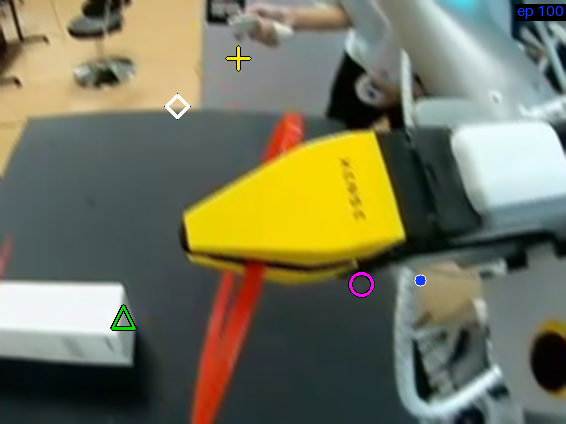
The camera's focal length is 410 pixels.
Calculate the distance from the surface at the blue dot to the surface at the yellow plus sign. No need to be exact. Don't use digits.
One hundred twenty-three centimetres
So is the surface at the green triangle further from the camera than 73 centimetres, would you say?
No
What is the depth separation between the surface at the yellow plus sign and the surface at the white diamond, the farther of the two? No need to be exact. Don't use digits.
Thirty-one centimetres
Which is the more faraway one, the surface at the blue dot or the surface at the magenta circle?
The surface at the blue dot
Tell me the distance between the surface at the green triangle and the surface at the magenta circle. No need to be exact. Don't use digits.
Thirty-six centimetres
